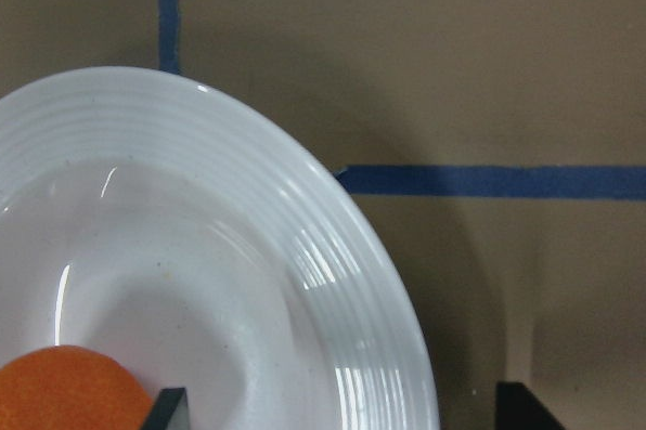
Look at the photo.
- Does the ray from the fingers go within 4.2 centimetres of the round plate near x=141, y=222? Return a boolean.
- False
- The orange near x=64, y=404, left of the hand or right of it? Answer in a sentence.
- Relative to the end effector, the orange near x=64, y=404 falls on the left.
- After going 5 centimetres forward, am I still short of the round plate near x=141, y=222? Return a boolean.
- False
